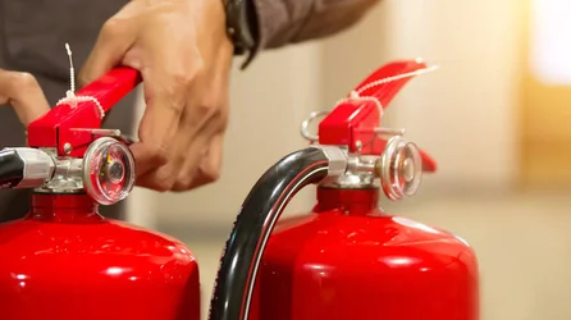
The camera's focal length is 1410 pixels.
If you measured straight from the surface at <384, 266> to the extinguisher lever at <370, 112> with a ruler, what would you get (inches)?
5.2 in
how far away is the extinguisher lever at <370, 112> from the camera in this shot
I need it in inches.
37.1 in
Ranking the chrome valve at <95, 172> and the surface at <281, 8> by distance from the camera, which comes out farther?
the surface at <281, 8>
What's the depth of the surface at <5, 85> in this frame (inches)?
36.3 in
